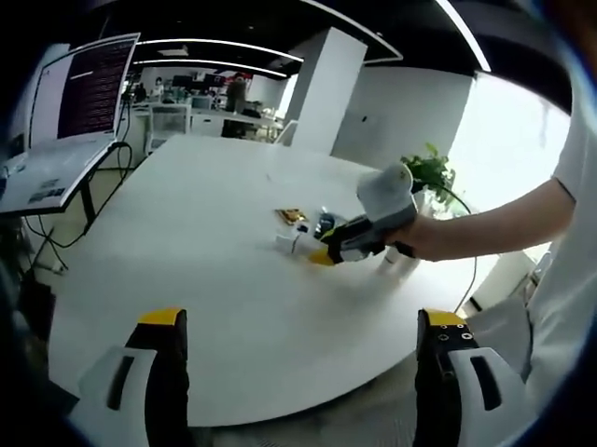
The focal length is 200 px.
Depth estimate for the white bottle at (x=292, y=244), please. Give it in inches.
14.0 in.
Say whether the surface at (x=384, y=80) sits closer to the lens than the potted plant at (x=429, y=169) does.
No.
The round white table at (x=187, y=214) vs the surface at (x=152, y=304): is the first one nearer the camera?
No.
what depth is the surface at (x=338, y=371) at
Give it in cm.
18.6 cm.
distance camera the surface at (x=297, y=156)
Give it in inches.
40.2 in.
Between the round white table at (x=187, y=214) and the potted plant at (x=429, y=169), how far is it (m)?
1.121 m.
